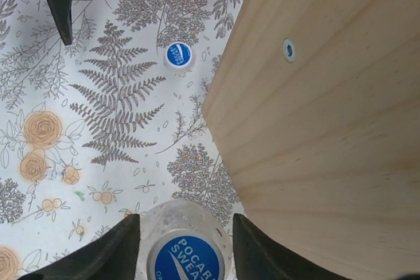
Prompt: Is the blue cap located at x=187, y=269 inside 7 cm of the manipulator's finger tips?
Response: Yes

